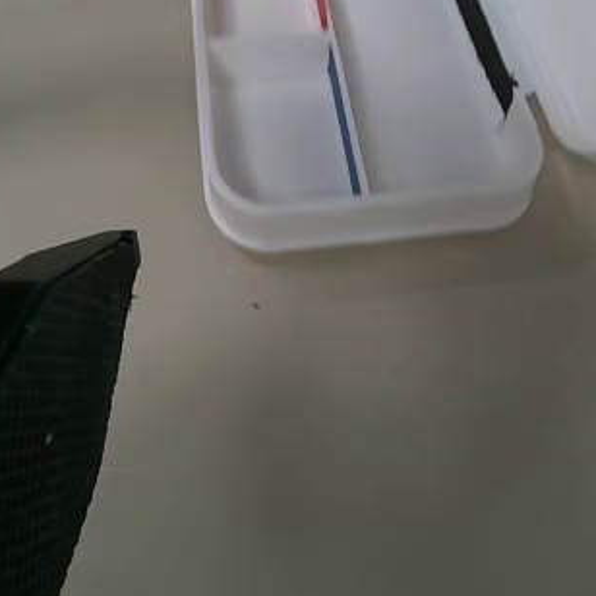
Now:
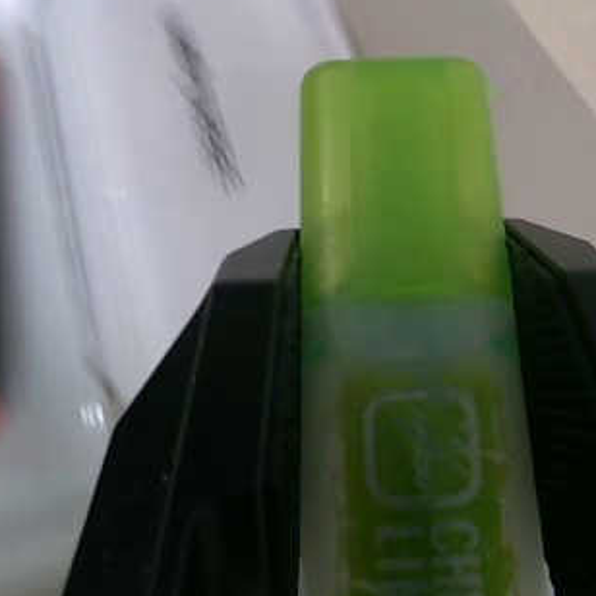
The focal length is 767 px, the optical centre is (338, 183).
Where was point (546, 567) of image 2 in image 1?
on the gripper
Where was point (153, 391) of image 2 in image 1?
on the gripper
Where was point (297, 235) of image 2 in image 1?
on the gripper
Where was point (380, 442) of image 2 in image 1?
out of view
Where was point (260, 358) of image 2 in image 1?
on the gripper
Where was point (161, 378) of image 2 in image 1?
on the gripper
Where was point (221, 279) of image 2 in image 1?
on the gripper
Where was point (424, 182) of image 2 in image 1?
out of view
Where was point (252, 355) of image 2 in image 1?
on the gripper
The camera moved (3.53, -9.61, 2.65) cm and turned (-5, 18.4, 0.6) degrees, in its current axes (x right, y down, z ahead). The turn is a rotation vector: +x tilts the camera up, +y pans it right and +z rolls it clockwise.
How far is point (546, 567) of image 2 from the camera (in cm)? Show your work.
Same point in image 1: it moves with the camera, so can't triangulate
Depth by eye: about 7.3 cm
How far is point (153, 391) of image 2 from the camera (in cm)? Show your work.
Same point in image 1: it moves with the camera, so can't triangulate
Depth by eye: about 6.7 cm
